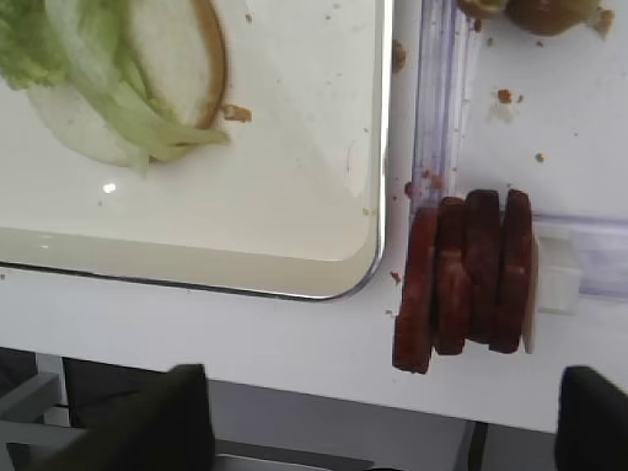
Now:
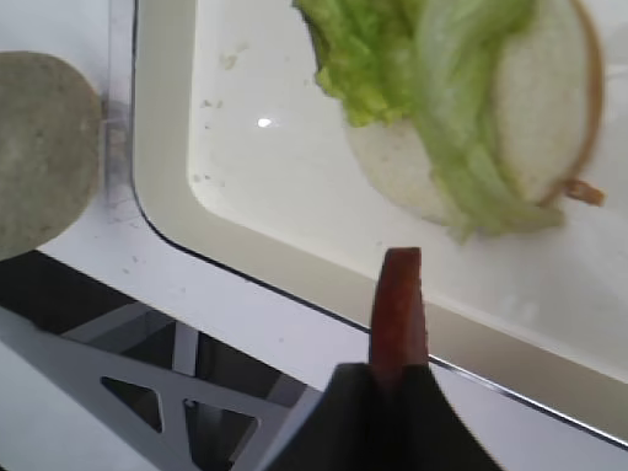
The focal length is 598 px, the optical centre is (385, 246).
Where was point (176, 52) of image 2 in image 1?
out of view
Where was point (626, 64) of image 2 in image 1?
[229, 6]
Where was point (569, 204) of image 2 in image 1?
[228, 125]
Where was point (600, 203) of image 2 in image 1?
[250, 119]
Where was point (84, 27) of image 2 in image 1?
out of view
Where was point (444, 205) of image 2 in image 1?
[122, 144]
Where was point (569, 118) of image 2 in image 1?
[193, 52]
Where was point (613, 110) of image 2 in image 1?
[233, 43]
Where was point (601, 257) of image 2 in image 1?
[265, 162]
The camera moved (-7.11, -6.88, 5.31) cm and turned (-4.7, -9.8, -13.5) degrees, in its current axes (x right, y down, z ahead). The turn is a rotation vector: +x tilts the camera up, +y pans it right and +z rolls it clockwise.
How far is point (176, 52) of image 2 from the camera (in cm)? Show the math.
Match in image 1: out of view, so can't triangulate
Depth by eye ≈ 25.3 cm
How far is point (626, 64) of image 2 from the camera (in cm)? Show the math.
Match in image 1: (229, 6)
Lens distortion: small
Corrected for the turn = (229, 6) rotated by (4.7, 9.8, 13.5) degrees = (396, -65)
Shift in x = 396 − 626 = -230 px
Pixels from centre = 396 − 385 = 11 px
Depth = (focal length × move right − pixels from centre × move ahead) ÷ shift = (598 × (-7.11) − 11 × 5.31) ÷ (-230) = (-4251.78 − 58.41) ÷ (-230) = -4310.19 ÷ (-230) = 18.7 cm
